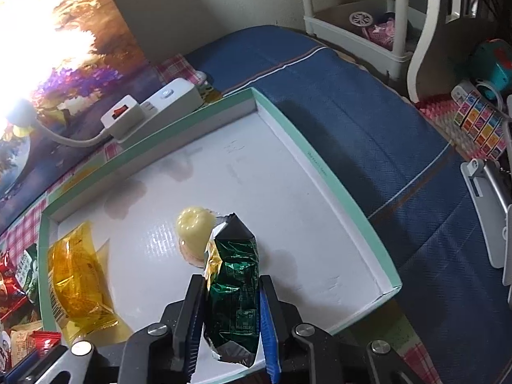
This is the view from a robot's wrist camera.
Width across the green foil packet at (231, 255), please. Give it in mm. About 22mm.
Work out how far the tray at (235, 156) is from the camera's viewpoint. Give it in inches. About 9.5in.
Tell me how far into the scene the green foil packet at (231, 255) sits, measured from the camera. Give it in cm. About 11.3cm.
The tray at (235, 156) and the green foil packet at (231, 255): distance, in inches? About 5.9in.
